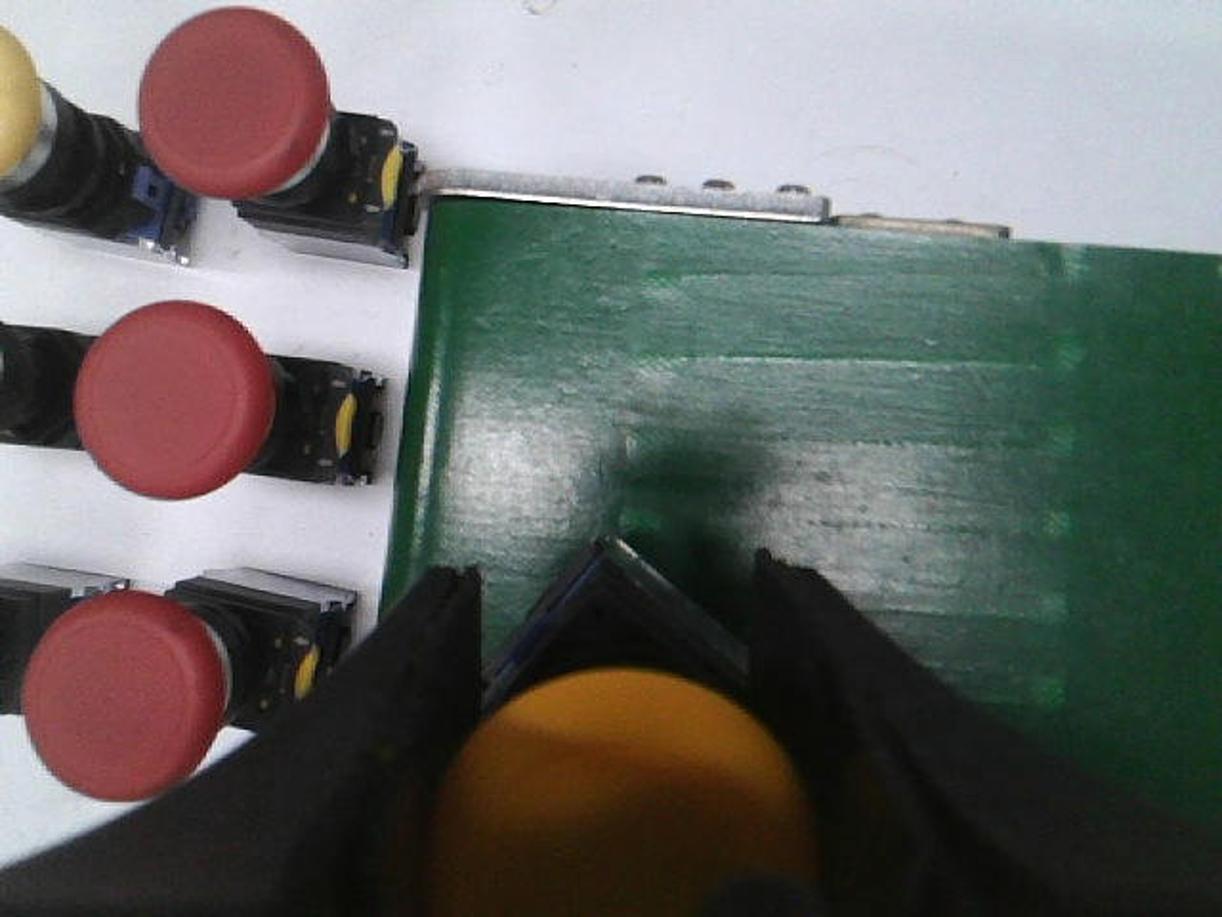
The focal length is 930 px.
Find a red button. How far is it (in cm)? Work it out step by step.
Pixel: (176, 390)
Edge pixels: (93, 458), (255, 342)
Apparent size = sqrt((255 - 93)^2 + (458 - 342)^2) = 199 px
Actual size ≈ 3.8 cm
Distance from the camera = focal length * actual size / apparent size = 930 * 3.8 / 199 = 17.8 cm
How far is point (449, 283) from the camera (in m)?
0.182
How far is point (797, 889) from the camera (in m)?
0.061
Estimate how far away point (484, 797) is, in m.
0.096
